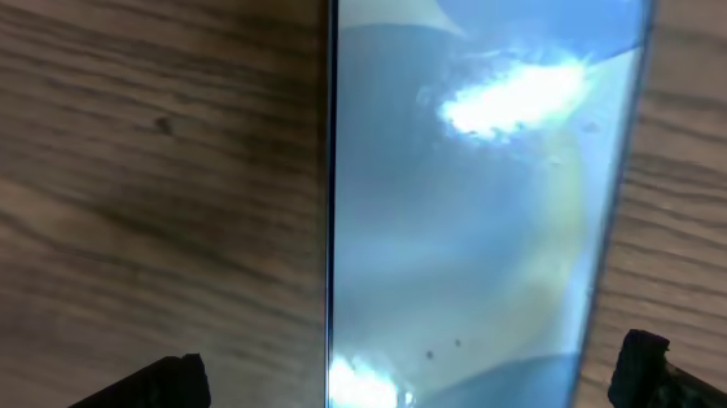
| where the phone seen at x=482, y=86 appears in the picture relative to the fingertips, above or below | above |
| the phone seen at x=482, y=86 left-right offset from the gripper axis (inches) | 1 right |
